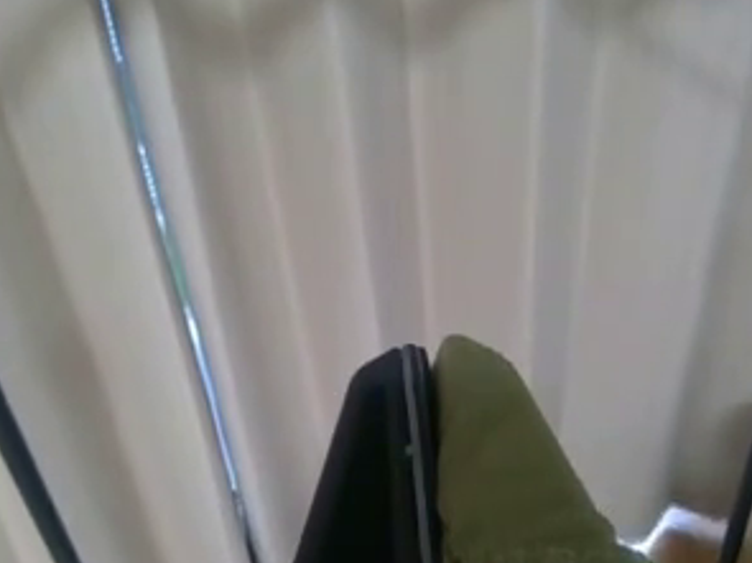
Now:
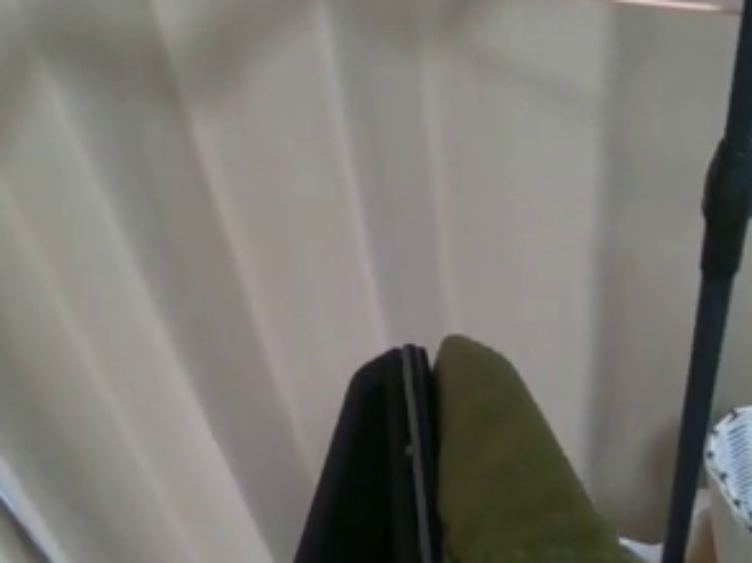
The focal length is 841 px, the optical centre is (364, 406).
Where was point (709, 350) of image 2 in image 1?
out of view
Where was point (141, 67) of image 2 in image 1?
[389, 13]
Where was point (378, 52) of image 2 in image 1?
[571, 25]
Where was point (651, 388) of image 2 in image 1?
[741, 362]
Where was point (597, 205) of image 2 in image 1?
[723, 181]
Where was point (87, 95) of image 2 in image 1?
[351, 27]
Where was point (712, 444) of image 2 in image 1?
out of view
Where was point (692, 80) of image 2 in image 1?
out of view
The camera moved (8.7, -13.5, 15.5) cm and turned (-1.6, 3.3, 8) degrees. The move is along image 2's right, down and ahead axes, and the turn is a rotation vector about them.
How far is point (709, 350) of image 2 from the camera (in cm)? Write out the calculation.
Same point in image 1: out of view, so can't triangulate
Estimated depth: about 62.5 cm
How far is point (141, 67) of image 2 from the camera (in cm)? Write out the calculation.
Same point in image 1: (389, 13)
Lens distortion: small
Corrected for the turn = (389, 13) rotated by (1.6, -3.3, -8) degrees = (283, -13)
Parallax in x = 283 - 141 = 142 px
Pixels from centre = 283 - 364 = -81 px
Depth = (focal length * move right - pixels from centre * move ahead) / parallax = (841 * 8.7 - (-81) * 15.5) / 142 = (7316.7 - (-1255.5)) / 142 = 8572.2 / 142 = 60.4 cm
